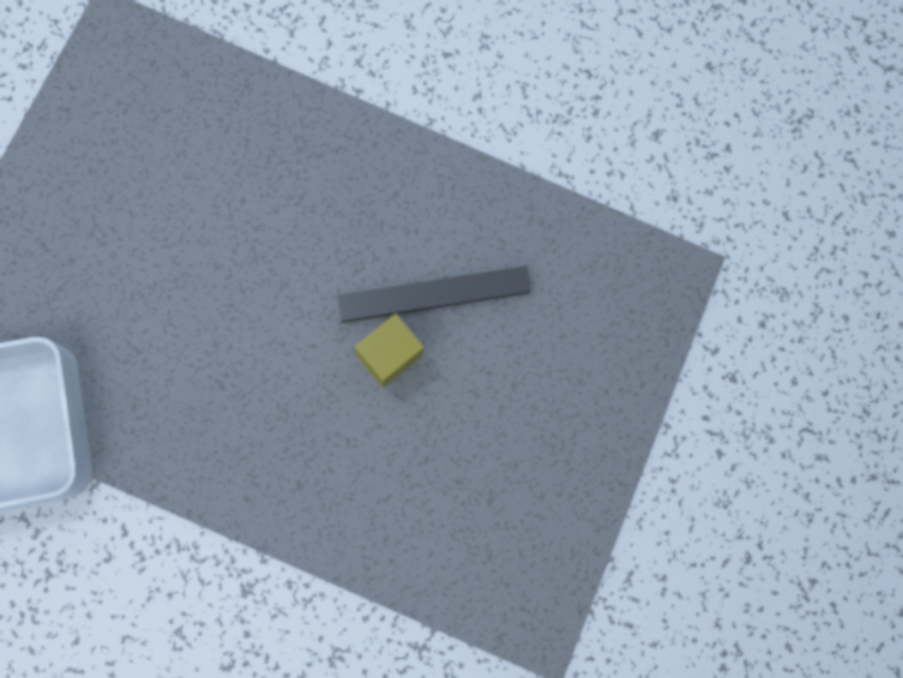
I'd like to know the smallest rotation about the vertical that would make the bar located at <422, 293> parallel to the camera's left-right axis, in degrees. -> ~10°
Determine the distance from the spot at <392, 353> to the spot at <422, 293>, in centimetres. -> ~6 cm
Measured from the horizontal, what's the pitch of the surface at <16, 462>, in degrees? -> ~0°
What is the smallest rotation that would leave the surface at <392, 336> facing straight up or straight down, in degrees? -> ~0°
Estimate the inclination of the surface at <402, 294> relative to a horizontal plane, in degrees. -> ~0°
